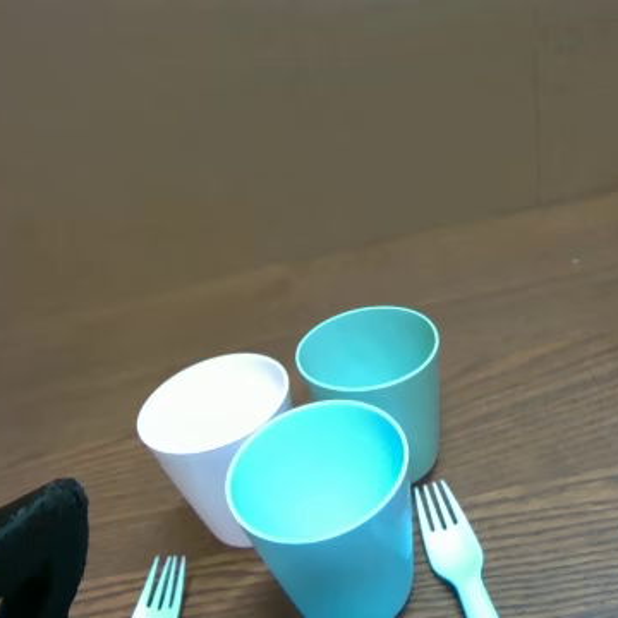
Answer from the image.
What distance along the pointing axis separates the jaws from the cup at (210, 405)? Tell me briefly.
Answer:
Roughly 7.0 in ahead of the tips.
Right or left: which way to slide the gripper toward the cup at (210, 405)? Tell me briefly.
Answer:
left
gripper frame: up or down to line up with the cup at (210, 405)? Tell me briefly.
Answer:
Shift down.
